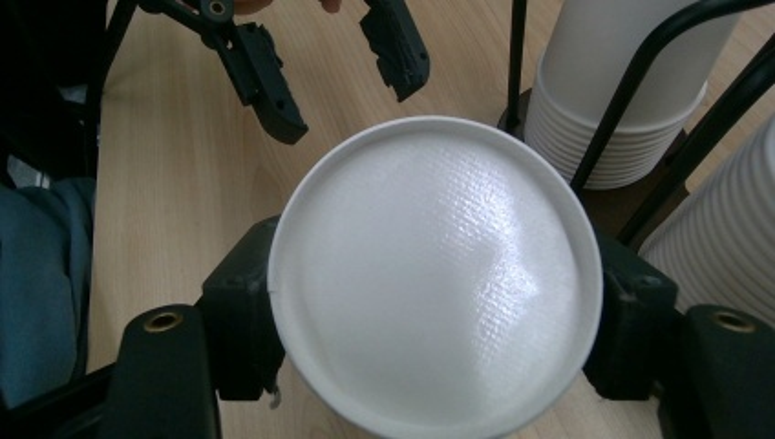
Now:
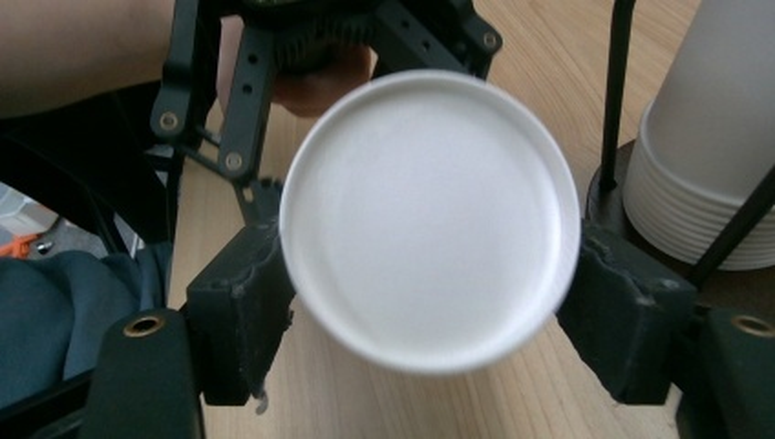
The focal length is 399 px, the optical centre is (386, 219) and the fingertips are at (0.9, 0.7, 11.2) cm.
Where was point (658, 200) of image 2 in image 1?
[547, 130]
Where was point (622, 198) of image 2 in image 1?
[523, 132]
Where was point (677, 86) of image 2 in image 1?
[563, 38]
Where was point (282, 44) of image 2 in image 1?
out of view
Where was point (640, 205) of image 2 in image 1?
[536, 136]
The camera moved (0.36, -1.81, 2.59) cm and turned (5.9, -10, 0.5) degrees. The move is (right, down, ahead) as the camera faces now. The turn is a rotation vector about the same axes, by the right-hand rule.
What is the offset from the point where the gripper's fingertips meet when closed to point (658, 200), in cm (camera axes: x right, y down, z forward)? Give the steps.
Same point in image 1: (547, 130)
Lens distortion: small
With the camera's turn undone = (547, 130) rotated by (-5.9, 10, -0.5) degrees = (630, 164)
Disparity in y = 164 - 200 = -36 px
Pixels from centre = 164 - 219 = -55 px
Depth = (focal length * move down - pixels from centre * move ahead) / disparity = (399 * (-1.81) - (-55) * 2.59) / (-36) = (-722.19 - (-142.45)) / (-36) = -579.74 / (-36) = 16.1 cm
Right of the camera = (x - centre x) * depth / focal length = (658 - 386) * 16.1 / 399 = 11.0 cm
Down from the camera = (y - centre y) * depth / focal length = (200 - 219) * 16.1 / 399 = -0.8 cm
From the fingertips = (right, down, depth) - fingertips = (11.0, -0.8, 16.1) - (0.9, 0.7, 11.2) = (10.1, -1.5, 4.9) cm
If I closed now, would that point be between the fingertips? no
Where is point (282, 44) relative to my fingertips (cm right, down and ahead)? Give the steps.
Same point in image 1: out of view, so can't triangulate
Depth by eye ≈ 13.5 cm
Right of the camera = (x - centre x) * depth / focal length = (282 - 386) * 13.5 / 399 = -3.5 cm
Down from the camera = (y - centre y) * depth / focal length = (44 - 219) * 13.5 / 399 = -5.9 cm
From the fingertips = (right, down, depth) - fingertips = (-3.5, -5.9, 13.5) - (0.9, 0.7, 11.2) = (-4.4, -6.6, 2.3) cm
If I closed now, would that point be between the fingertips? no
